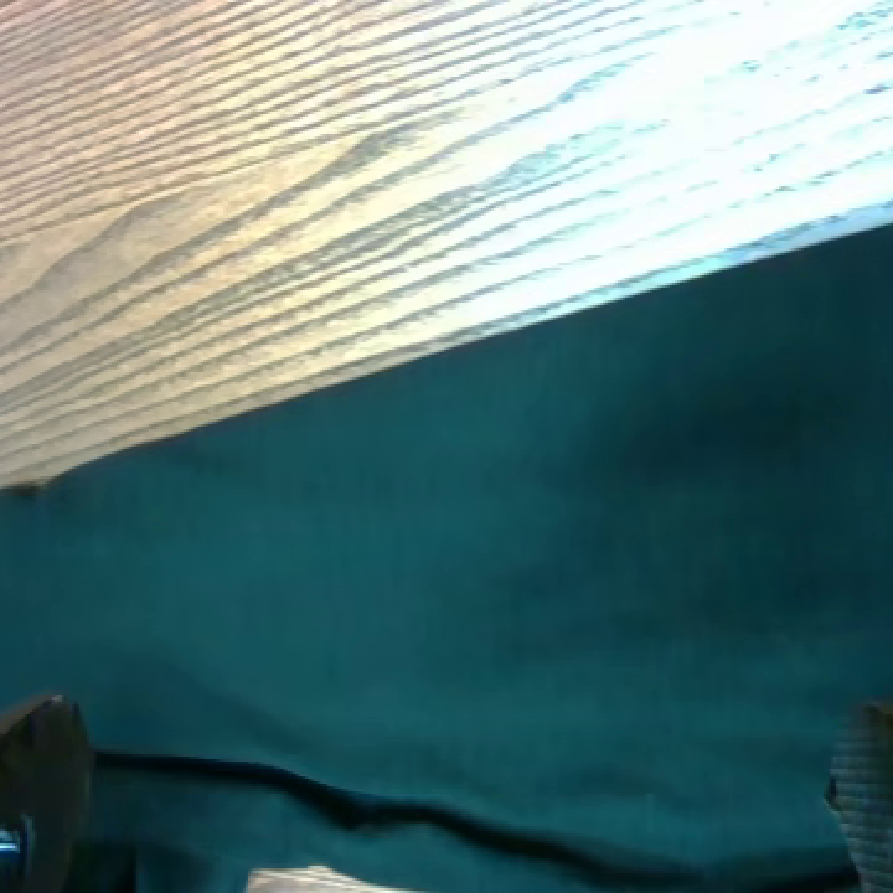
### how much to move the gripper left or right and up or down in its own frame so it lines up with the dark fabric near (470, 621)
right by 0.3 cm, down by 9.8 cm

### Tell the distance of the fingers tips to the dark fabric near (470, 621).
18.2 cm

